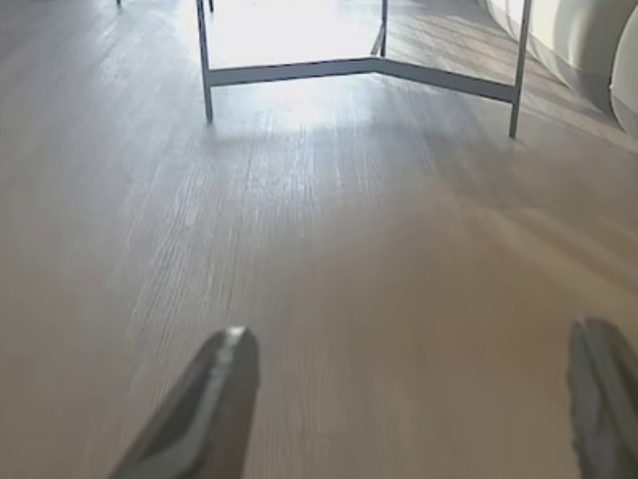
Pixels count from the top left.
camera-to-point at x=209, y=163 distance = 1.6m.
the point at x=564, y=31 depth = 2.0m.
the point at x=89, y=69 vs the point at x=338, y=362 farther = The point at x=89, y=69.
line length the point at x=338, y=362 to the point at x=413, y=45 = 1.7m.
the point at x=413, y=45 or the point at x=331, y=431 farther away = The point at x=413, y=45.
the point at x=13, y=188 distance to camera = 1.6m.
